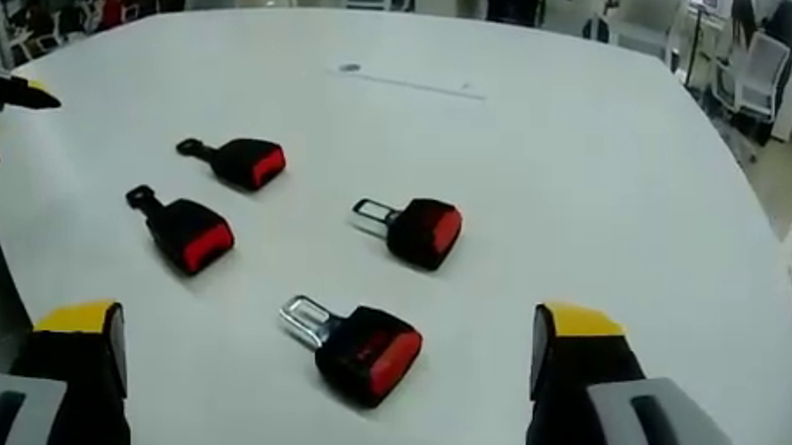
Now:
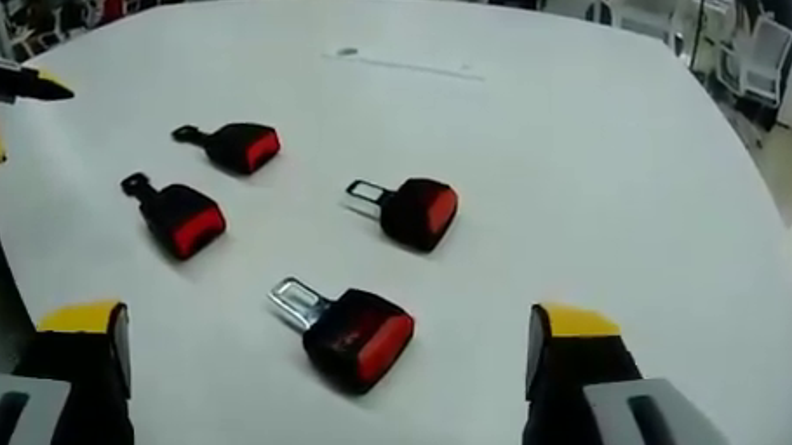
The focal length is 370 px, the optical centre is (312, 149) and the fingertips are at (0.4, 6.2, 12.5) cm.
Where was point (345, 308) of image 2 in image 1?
[356, 325]
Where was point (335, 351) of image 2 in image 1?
[348, 367]
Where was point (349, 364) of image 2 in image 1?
[361, 379]
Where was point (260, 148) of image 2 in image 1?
[266, 165]
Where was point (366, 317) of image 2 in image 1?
[377, 334]
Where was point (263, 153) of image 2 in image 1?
[269, 170]
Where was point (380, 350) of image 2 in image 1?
[390, 366]
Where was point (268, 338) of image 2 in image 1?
[280, 354]
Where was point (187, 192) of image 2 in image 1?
[194, 207]
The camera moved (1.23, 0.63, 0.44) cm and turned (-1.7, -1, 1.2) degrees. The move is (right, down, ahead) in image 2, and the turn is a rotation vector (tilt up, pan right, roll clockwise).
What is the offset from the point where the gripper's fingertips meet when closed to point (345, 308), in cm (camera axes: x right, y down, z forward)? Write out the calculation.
Match in image 1: (356, 325)
Lens distortion: too large to triangulate
Depth ≈ 19.1 cm
Right of the camera ≈ 1.8 cm
Down from the camera ≈ 8.8 cm
From the fingertips = (right, down, depth) − fingertips = (1.8, 8.8, 19.1) − (0.4, 6.2, 12.5) = (1.4, 2.6, 6.6) cm
Between the fingers? no
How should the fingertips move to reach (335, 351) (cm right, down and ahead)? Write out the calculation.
Match in image 1: (348, 367)
Lens distortion: too large to triangulate
Depth ≈ 17.0 cm
Right of the camera ≈ 1.2 cm
Down from the camera ≈ 10.4 cm
From the fingertips = (right, down, depth) − fingertips = (1.2, 10.4, 17.0) − (0.4, 6.2, 12.5) = (0.8, 4.2, 4.5) cm
Between the fingers? no
